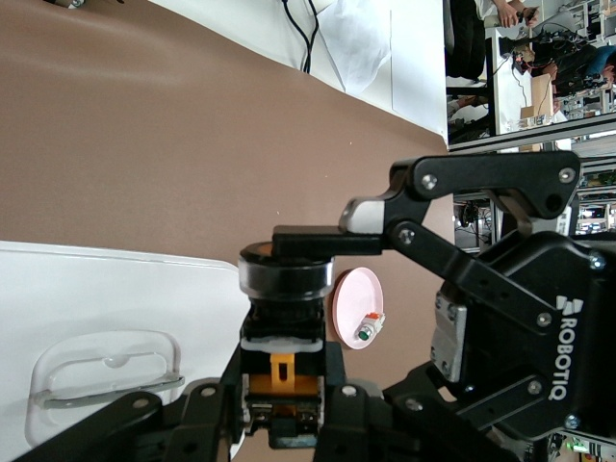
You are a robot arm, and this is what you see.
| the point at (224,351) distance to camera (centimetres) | 41 |
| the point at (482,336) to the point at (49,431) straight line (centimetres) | 33 |
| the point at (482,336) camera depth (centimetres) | 14 |
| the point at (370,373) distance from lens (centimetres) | 89 |
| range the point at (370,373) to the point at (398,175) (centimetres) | 83 |
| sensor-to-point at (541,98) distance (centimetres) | 216 |
